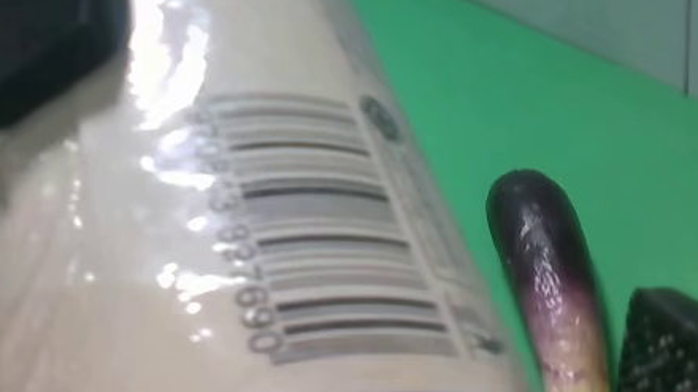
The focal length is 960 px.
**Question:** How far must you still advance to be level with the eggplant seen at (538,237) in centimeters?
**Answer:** 30.7 cm.

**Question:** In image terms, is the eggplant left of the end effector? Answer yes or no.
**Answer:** no

